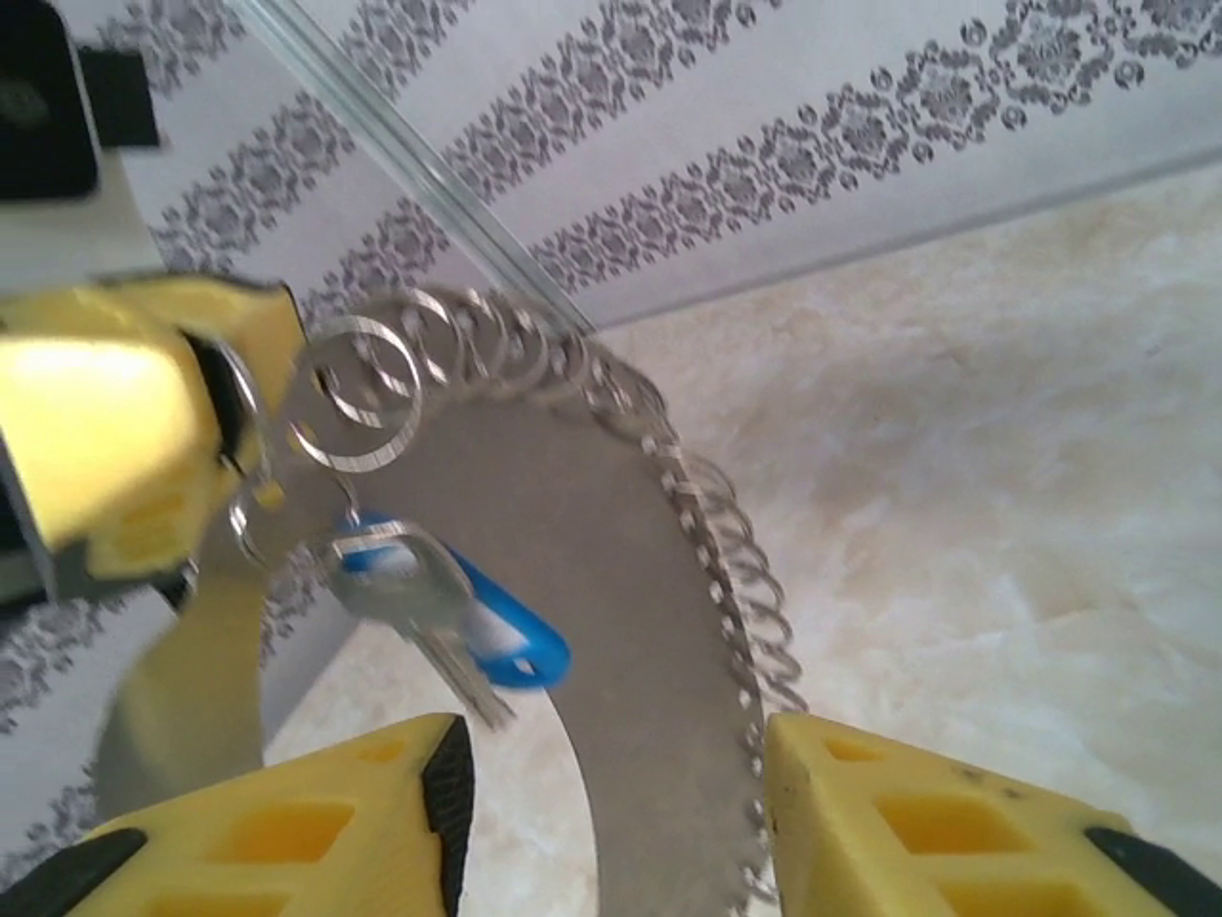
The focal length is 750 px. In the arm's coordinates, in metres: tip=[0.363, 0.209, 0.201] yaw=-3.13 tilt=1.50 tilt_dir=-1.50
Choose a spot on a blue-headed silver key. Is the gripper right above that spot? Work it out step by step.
Blue-headed silver key: pixel (501, 631)
Going straight down, the gripper lands: below the picture
Offset right in the picture ~ -0.021 m
Offset up in the picture ~ 0.031 m
Picture right, in the arm's axes = (cos(yaw), sin(yaw)) = (cos(-3.13), sin(-3.13)) = (-1.000, -0.012)
Picture up, in the arm's axes = (-sin(yaw), cos(yaw)) = (0.012, -1.000)
Move = offset right * picture right + offset up * picture up = -0.021 * (-1.000, -0.012) + 0.031 * (0.012, -1.000) = (0.021, -0.031) m
Goal = tip + move = (0.363, 0.209) + (0.021, -0.031) = (0.384, 0.178) m
Distance to move = sqrt(0.021**2 + (-0.031)**2) = 0.037 m
Lined up (within 0.02 m)? 0.037 >= 0.02, so no
